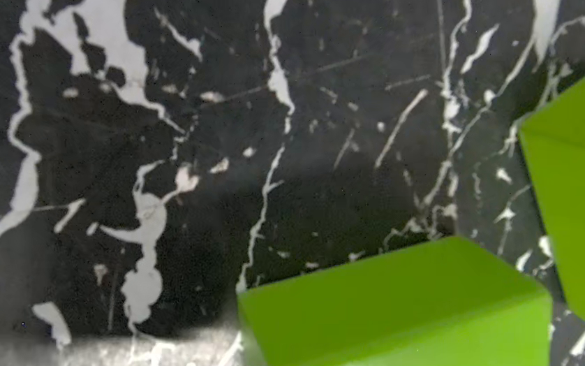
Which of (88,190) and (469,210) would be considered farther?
(469,210)

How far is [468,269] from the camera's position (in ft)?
0.348

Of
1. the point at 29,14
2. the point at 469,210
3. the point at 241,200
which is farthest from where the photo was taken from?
the point at 469,210

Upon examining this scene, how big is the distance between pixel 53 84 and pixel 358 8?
62 millimetres

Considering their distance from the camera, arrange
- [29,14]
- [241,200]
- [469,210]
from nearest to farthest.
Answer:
[29,14] → [241,200] → [469,210]

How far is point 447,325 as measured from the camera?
0.092m

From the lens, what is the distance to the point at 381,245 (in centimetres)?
11.7

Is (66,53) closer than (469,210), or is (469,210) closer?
(66,53)

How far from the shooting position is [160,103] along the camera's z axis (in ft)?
0.293

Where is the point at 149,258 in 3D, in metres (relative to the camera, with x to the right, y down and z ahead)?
(-0.031, 0.015, 0.097)

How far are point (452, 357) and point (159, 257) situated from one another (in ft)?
0.199

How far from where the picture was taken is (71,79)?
0.083 metres

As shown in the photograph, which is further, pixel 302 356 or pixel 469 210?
pixel 469 210

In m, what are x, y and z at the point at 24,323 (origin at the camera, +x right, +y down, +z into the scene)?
(-0.056, 0.027, 0.092)

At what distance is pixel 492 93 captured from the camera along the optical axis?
0.376ft

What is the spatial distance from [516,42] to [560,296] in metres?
0.071

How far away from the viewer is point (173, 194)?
9.5 cm

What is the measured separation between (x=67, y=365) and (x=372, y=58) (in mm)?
90

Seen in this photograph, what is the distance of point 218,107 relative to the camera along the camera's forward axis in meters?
0.094

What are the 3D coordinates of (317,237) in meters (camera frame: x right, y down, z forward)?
(0.005, 0.012, 0.110)

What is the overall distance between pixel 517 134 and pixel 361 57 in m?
0.046

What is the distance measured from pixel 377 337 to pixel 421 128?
0.046 meters

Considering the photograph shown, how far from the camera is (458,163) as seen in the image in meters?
0.117
